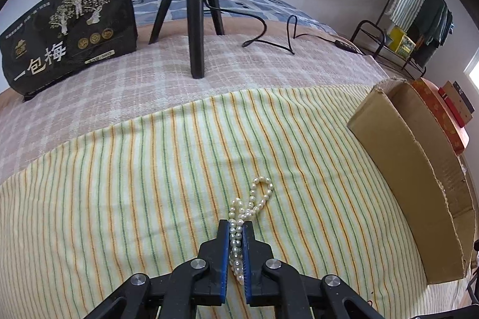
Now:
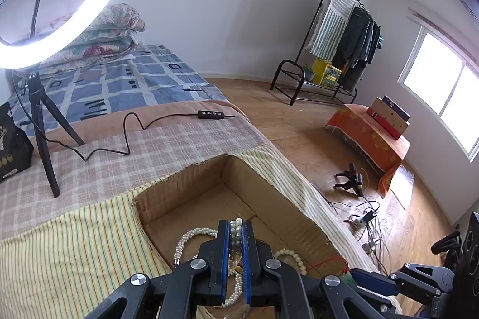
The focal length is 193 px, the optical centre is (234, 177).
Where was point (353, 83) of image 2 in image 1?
[425, 60]
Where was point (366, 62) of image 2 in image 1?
[439, 43]
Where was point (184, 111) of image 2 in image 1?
[323, 36]
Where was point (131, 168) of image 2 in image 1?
[305, 67]
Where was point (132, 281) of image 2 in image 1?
on the gripper
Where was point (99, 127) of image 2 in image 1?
[239, 25]
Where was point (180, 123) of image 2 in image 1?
[325, 44]
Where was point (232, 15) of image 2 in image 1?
out of view
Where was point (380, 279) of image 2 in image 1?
moved
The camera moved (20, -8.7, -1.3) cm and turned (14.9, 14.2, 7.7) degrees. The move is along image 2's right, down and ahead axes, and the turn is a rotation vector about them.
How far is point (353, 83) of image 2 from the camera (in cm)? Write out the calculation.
In image 1: (425, 60)
Lens distortion: too large to triangulate
Depth by eye: about 181.1 cm
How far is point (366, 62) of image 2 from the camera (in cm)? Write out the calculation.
In image 1: (439, 43)
Lens distortion: too large to triangulate
Depth by eye: about 147.7 cm
